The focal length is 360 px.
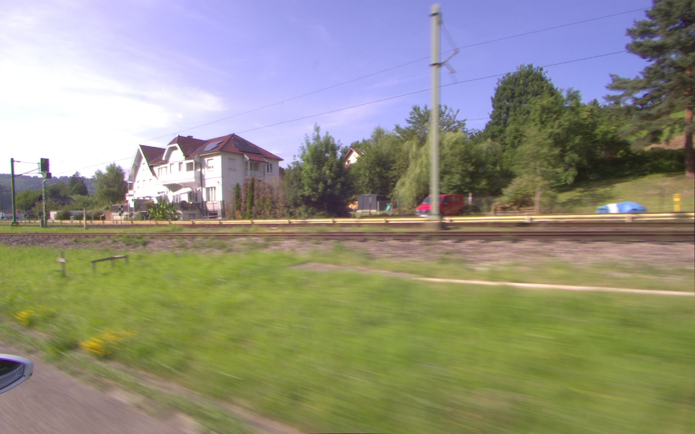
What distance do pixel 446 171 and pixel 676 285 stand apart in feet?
96.5

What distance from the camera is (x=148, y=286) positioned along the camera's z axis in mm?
6501

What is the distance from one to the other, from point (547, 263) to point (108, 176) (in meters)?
83.6

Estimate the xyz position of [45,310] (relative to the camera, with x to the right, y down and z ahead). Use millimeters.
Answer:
(-4395, 1219, 5171)

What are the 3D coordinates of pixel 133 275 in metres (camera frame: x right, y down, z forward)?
(-4.67, 1.08, 7.72)

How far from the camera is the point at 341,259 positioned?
26.4 feet

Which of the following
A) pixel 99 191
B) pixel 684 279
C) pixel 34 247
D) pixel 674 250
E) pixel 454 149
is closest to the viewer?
pixel 684 279

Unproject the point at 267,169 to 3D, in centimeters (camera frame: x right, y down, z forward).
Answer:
(-1166, -753, 5155)

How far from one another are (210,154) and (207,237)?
1471 inches

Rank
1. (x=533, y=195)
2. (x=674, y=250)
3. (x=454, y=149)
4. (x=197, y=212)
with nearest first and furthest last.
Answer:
1. (x=674, y=250)
2. (x=533, y=195)
3. (x=454, y=149)
4. (x=197, y=212)

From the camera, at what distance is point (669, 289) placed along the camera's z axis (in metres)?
5.13

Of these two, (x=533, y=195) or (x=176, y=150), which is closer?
(x=533, y=195)

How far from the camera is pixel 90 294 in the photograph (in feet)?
20.4

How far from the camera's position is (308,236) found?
436 inches

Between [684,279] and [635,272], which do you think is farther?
[635,272]

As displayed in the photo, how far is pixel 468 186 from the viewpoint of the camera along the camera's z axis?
31003mm

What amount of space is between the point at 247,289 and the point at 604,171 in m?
41.5

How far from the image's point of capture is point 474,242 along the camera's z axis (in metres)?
8.71

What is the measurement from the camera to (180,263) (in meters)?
7.92

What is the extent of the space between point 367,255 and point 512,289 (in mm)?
3728

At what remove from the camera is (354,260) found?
7998 mm

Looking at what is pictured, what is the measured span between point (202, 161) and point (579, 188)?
147ft

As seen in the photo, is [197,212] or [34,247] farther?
[197,212]
